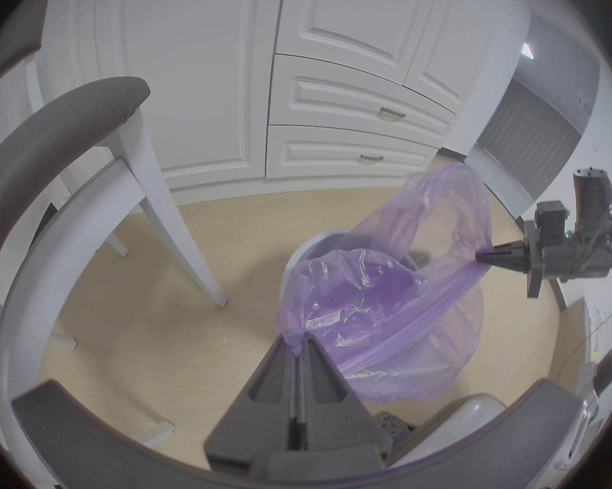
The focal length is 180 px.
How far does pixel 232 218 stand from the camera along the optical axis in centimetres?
55.1

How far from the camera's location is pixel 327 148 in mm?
545

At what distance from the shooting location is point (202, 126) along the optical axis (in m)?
0.357

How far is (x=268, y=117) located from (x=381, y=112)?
1.178 ft

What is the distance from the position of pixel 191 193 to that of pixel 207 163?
0.130 metres

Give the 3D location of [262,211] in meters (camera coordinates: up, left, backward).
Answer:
(0.112, 0.147, -0.592)

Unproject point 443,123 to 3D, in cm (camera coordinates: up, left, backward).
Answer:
(50.2, -58.2, -55.1)

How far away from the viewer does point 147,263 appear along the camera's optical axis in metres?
0.405

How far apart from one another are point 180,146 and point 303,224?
435 millimetres

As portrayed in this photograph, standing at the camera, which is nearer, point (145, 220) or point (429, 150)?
point (145, 220)

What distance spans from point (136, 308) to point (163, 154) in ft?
1.369

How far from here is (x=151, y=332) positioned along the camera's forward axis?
0.314 meters

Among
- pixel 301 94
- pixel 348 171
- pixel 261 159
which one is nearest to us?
pixel 301 94

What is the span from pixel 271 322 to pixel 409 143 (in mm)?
809

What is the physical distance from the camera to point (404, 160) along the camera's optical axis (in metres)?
0.692

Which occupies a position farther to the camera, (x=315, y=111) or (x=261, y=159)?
(x=261, y=159)

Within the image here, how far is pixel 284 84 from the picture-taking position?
0.340m

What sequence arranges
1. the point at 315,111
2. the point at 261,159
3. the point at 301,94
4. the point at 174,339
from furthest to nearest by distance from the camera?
the point at 261,159 > the point at 315,111 > the point at 301,94 > the point at 174,339

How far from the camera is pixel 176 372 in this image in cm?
28.5

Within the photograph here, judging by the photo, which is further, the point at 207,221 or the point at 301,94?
the point at 207,221

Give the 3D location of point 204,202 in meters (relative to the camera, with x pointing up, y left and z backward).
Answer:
(0.149, 0.358, -0.565)

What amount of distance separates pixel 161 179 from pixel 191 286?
365 mm

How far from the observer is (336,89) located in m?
0.382
